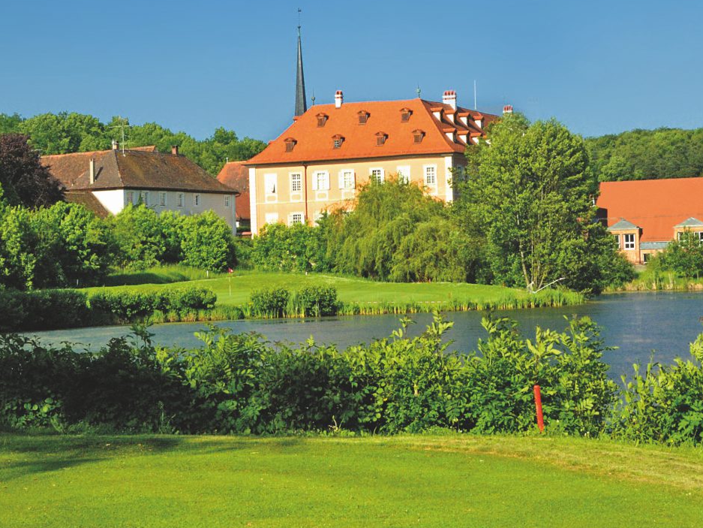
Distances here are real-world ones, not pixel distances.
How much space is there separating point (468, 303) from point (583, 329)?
41816 mm

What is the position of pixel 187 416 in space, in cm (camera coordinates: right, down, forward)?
(-222, 206, 1584)

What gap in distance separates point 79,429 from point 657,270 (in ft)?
208

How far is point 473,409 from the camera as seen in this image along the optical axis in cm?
1548

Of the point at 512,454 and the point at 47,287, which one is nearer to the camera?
the point at 512,454

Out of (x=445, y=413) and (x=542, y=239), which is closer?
(x=445, y=413)

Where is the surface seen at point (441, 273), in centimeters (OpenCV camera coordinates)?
(533, 52, 6865)

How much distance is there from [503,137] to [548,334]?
54.3 metres

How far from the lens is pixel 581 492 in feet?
35.9

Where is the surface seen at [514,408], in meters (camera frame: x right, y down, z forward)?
(2.15, 1.91, 15.36)

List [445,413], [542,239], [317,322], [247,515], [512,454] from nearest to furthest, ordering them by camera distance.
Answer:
[247,515] < [512,454] < [445,413] < [317,322] < [542,239]

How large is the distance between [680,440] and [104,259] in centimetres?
5194

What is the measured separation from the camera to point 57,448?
13268 millimetres

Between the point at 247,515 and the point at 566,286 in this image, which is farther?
the point at 566,286

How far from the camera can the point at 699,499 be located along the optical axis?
1070cm

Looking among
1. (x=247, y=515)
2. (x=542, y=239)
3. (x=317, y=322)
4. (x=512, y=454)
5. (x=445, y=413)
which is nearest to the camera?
(x=247, y=515)

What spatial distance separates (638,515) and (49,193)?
6943 centimetres

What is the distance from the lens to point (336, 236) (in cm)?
7462

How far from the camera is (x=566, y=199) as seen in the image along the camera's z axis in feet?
222

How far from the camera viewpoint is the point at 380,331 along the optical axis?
43193mm

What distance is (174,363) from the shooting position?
16.1 meters

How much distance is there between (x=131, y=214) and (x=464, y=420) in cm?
6484

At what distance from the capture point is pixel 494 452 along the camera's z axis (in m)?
13.3
